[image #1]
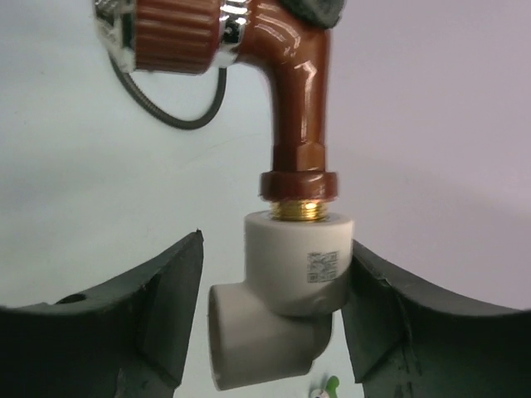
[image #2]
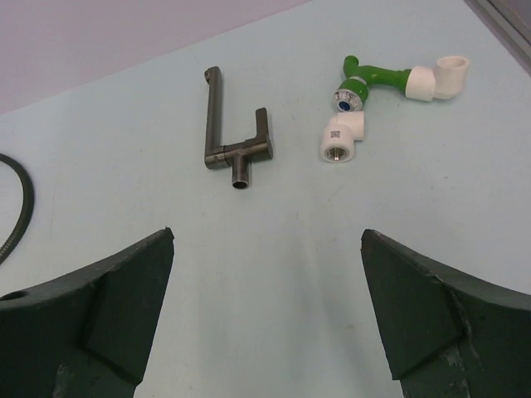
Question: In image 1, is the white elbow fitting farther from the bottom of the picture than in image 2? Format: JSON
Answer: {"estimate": "no"}

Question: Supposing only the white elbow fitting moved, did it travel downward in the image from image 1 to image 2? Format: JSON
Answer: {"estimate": "no"}

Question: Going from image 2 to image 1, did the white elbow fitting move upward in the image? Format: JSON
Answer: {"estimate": "no"}

